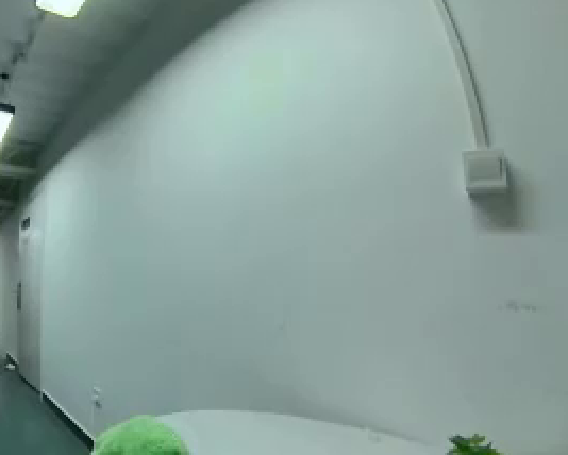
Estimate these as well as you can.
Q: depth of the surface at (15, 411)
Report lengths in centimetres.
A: Roughly 163.3 cm.
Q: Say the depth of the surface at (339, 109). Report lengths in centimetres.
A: Roughly 96.3 cm from the viewpoint.
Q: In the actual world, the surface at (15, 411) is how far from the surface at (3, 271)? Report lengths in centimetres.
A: 249.6 cm
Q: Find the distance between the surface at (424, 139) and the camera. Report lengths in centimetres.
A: It's 82.2 cm away.
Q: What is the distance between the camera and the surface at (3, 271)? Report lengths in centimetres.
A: Its depth is about 319.4 cm.
